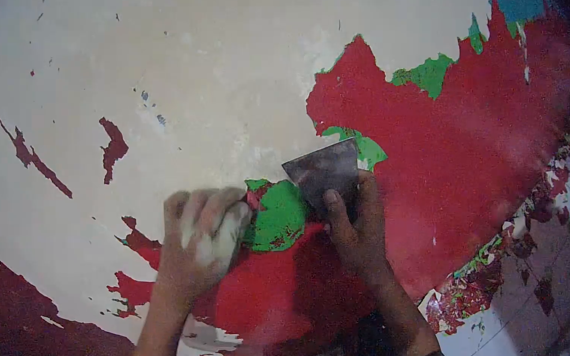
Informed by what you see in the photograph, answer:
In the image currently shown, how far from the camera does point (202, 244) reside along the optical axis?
185mm

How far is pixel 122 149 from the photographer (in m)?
0.171

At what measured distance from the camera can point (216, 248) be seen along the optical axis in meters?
0.189

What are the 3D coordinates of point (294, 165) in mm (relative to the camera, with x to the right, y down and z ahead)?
(9, -12, 223)

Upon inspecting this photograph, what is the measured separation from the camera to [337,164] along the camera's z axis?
0.741 feet

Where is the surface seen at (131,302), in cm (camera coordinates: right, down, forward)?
(-24.8, 19.7, 27.7)

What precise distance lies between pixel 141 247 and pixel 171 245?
7.4 centimetres

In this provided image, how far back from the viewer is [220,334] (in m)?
0.398

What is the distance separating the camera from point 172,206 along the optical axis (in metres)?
0.193

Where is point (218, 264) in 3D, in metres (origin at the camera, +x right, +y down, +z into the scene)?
(-0.059, 0.076, 0.190)

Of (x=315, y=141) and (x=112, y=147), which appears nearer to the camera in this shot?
(x=112, y=147)

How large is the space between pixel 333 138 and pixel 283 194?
0.257ft

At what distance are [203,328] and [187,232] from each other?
30.6cm

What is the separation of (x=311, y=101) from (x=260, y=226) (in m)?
0.149

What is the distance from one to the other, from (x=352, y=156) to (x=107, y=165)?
0.236 metres

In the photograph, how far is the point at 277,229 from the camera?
10.85 inches

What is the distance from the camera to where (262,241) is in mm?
281

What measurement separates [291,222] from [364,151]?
0.118 meters

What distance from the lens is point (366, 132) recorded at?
240 mm
